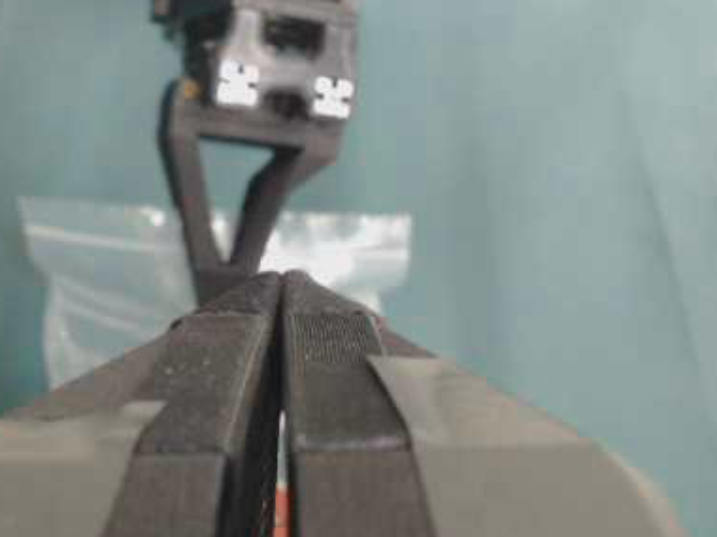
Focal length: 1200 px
Query: Quick one: the bag seen at (x=112, y=277) nearer the lens than the spot at (x=614, y=117)? Reply YES or NO.
Result: YES
Query: Give me the depth of the spot at (x=16, y=174).
Result: It's about 50.9 cm away.
Query: Depth to the spot at (x=417, y=42), please.
Result: That's 60.9 cm.
Query: Give me the range from the camera to the spot at (x=587, y=296).
Result: Estimated at 49.0 cm.
Query: From where this photo was taken, how far away is the spot at (x=544, y=274)?
Result: The camera is 49.7 cm from the spot at (x=544, y=274).
Query: Distance of the spot at (x=66, y=72) from the lens?
Result: Depth: 56.3 cm.
Query: how far away is the spot at (x=138, y=136) from the camera in this shot
Result: Around 53.5 cm.
